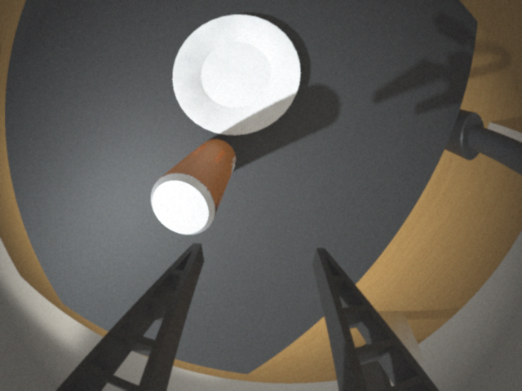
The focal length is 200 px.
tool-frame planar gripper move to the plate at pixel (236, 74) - 3 cm left / 12 cm up
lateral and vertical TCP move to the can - 4 cm left / 2 cm up
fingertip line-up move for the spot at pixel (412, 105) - 22 cm right / 10 cm up
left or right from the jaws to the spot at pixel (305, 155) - Right
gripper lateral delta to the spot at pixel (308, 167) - 6 cm right
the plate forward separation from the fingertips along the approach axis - 17 cm
